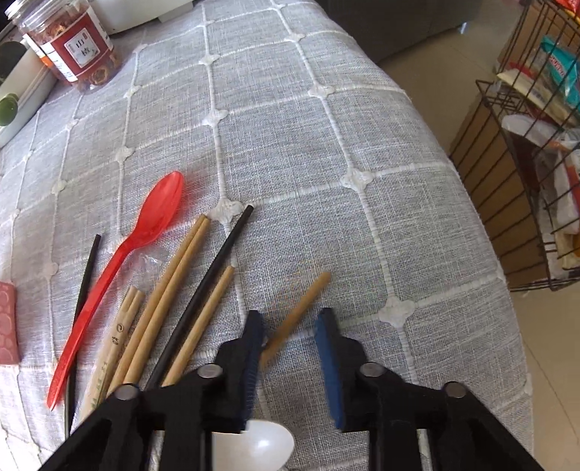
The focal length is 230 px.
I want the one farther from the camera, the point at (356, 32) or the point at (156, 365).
The point at (356, 32)
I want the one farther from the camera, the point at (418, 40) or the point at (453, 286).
The point at (418, 40)
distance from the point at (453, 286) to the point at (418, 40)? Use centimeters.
~76.4cm
